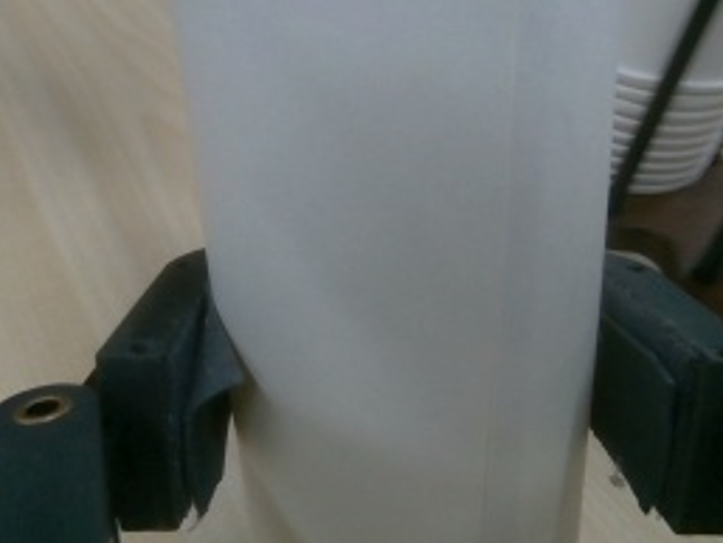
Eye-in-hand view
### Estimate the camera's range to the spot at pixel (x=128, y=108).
Approximately 25.4 cm

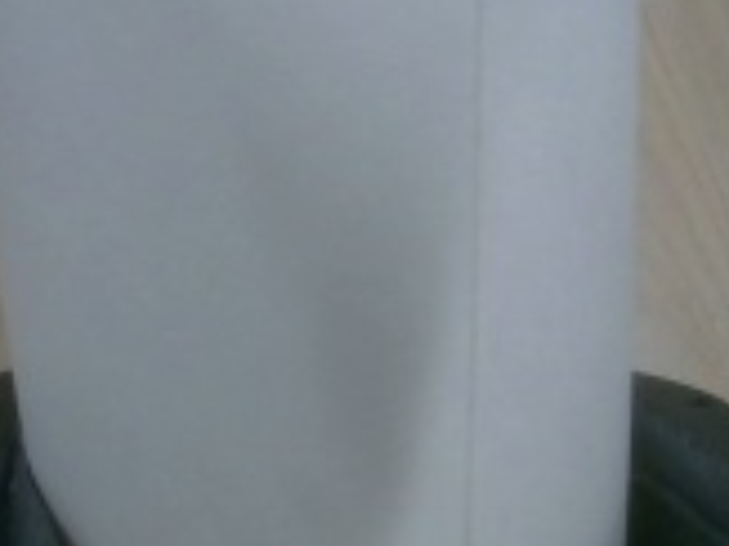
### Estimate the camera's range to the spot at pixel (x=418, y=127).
Approximately 5.8 cm

